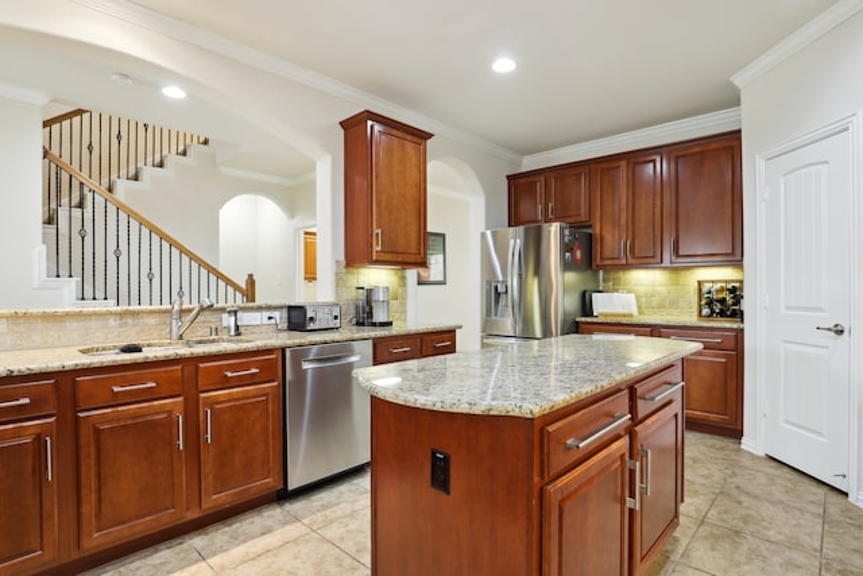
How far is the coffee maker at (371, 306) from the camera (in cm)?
340.8
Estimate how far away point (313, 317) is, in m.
3.045
